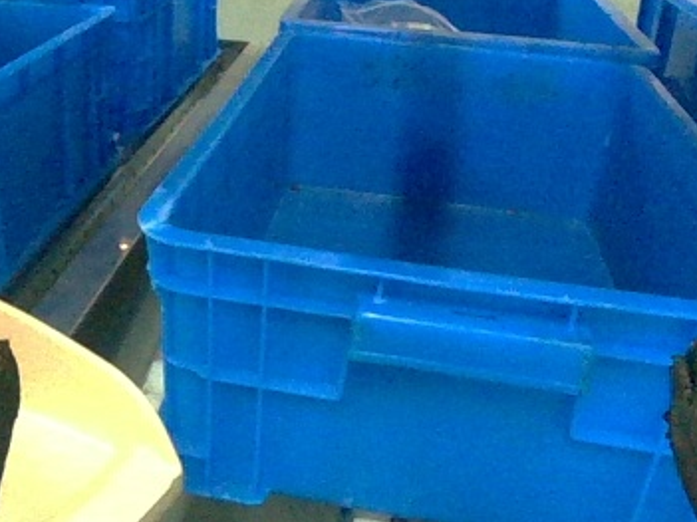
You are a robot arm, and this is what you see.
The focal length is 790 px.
1. What lateral offset do the fingertips have to make up to be aligned with the tray at (40, 463)?
Left by 90 mm.
2. What depth would a depth sensor at the camera report for the tray at (40, 463)?
282 mm.
3. Teleop check: in the wrist view, should I jog up or down to line up with the tray at (40, 463), and how far?
Down by 156 mm.
